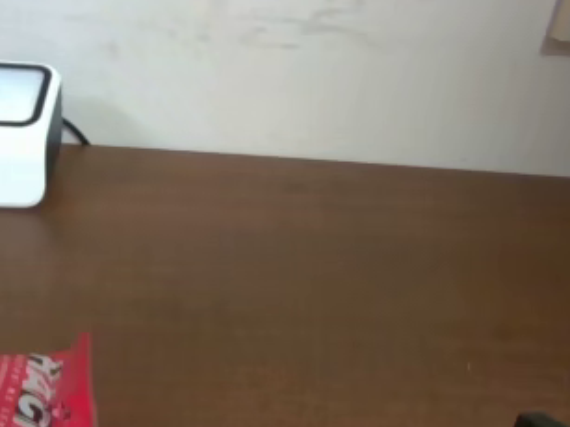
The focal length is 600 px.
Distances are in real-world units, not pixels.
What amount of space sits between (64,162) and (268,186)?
0.653 feet

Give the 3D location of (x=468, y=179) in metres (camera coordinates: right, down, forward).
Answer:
(0.188, -0.036, 0.652)

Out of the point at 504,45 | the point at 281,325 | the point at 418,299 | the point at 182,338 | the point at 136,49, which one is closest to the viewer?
the point at 182,338

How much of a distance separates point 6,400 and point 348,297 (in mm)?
241

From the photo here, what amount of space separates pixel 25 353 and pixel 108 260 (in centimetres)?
10.8

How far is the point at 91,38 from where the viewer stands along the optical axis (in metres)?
0.563

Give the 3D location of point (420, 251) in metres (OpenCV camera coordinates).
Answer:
(0.107, 0.031, 0.501)

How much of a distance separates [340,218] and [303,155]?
0.439 ft

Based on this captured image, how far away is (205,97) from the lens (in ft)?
1.984

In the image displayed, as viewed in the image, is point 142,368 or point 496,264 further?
point 496,264

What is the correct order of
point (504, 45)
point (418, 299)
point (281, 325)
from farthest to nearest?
1. point (504, 45)
2. point (418, 299)
3. point (281, 325)

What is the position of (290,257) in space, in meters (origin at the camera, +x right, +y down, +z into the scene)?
(0.003, 0.034, 0.467)

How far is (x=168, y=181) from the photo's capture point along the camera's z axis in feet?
1.825

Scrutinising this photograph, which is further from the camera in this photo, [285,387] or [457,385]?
[457,385]

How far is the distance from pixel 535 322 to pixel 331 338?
151 millimetres

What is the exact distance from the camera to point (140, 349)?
1.152 ft

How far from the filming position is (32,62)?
565mm

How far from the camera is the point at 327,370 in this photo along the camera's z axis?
36.0cm

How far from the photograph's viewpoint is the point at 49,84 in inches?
19.82

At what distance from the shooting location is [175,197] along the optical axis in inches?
20.78

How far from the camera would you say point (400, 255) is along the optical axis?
49.4 cm

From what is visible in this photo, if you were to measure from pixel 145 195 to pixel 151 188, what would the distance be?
0.059ft

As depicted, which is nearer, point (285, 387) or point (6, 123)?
point (285, 387)
